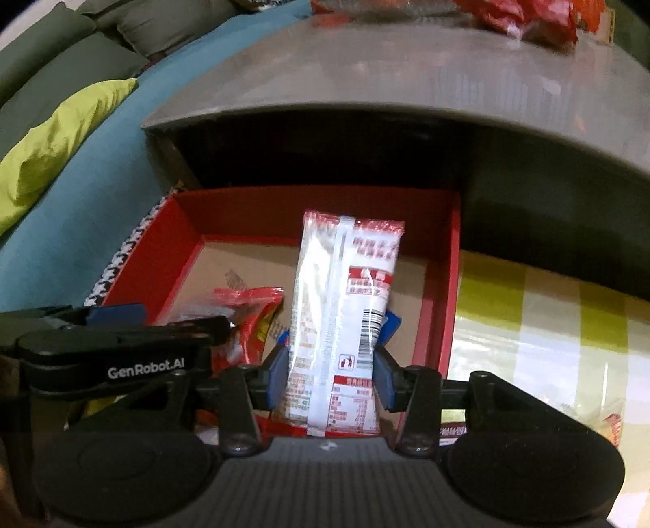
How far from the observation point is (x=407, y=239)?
247mm

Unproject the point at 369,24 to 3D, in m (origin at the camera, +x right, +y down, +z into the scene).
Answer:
(0.053, -0.329, 0.280)

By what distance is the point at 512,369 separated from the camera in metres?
0.184

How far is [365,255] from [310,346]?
51mm

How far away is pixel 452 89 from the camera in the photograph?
0.140 m

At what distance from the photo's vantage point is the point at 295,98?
16.7cm

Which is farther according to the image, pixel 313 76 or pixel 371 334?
pixel 313 76

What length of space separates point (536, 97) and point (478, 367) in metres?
0.188

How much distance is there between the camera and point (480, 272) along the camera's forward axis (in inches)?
9.15

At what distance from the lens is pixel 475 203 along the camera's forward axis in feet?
0.641

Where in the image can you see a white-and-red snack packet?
(345,308)

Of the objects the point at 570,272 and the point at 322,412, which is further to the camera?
the point at 570,272

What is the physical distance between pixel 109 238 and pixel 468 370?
34.4cm

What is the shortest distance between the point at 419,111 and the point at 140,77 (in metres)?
0.737

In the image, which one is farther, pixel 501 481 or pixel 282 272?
pixel 282 272

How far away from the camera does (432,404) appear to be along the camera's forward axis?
0.071 m

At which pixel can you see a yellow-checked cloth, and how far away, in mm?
[548,325], 191 mm

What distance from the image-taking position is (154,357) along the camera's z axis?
0.112 metres

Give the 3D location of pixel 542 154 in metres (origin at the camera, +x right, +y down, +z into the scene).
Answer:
(0.123, -0.073, 0.129)
